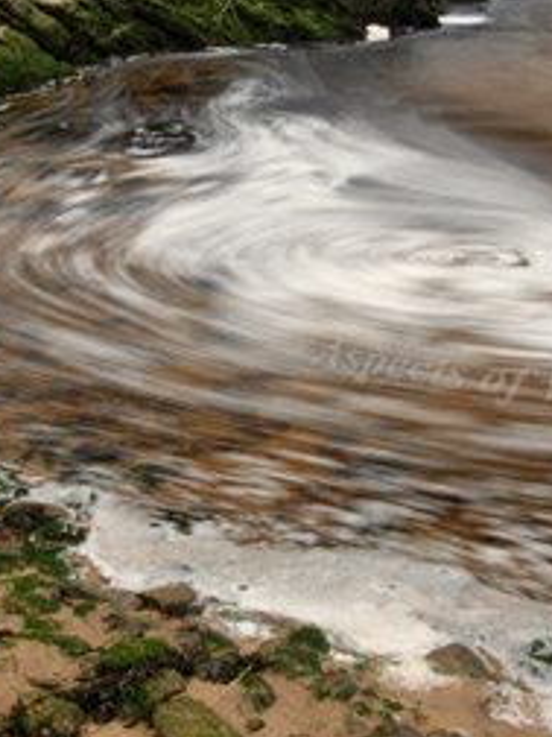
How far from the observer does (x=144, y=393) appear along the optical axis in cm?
607

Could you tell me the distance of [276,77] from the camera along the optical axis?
17.5 metres

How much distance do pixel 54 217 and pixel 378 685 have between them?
764 cm

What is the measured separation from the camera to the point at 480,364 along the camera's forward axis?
6431 mm

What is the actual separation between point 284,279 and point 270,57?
480 inches

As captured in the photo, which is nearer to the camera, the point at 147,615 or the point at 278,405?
the point at 147,615

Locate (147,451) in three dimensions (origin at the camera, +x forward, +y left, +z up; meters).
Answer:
(5.16, 0.66, -0.42)

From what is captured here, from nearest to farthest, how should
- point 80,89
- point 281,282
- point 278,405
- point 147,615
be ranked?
point 147,615, point 278,405, point 281,282, point 80,89

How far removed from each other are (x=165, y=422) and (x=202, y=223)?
4.84 metres

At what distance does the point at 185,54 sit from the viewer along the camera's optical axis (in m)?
18.7

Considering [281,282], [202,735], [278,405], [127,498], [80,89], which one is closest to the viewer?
[202,735]

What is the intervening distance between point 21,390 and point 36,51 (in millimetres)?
11125

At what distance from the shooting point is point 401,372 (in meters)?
6.33

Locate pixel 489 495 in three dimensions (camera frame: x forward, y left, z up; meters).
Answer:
(4.78, -1.05, -0.62)

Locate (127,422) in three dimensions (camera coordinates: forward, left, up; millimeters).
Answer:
(5569, 827, -293)

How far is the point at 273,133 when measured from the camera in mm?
13926

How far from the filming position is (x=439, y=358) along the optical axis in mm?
6561

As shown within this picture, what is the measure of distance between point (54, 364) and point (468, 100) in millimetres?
11276

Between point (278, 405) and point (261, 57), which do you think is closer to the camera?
point (278, 405)

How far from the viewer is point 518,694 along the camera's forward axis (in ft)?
11.3

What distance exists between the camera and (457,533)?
442 centimetres

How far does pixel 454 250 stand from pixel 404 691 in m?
6.05

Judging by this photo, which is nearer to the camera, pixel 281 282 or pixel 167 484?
pixel 167 484
